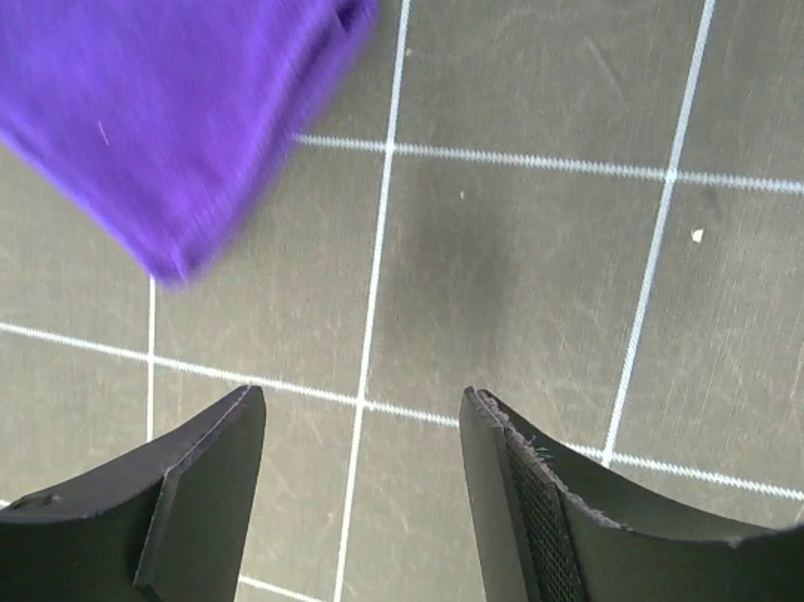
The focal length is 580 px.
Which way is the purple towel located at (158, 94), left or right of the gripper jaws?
left
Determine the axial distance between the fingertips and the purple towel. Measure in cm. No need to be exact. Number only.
16
